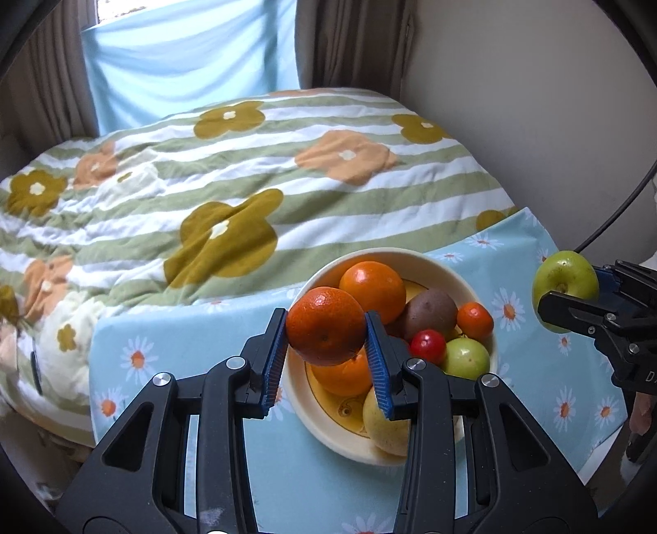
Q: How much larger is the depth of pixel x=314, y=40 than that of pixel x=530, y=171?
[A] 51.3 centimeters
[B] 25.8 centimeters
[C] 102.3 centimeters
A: B
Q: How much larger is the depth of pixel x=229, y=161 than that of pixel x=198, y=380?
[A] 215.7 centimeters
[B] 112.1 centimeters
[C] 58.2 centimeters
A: C
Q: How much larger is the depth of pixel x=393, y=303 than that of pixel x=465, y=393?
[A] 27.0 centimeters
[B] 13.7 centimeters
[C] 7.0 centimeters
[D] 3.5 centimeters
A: B
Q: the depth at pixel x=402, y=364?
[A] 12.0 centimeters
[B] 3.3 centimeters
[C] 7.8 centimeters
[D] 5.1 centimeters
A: C
